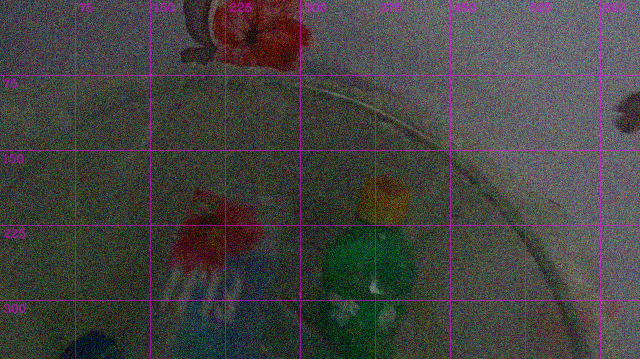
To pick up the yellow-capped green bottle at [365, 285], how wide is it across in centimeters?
My estimate is 6 centimeters.
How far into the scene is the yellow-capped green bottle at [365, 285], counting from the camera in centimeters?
Around 28 centimeters.
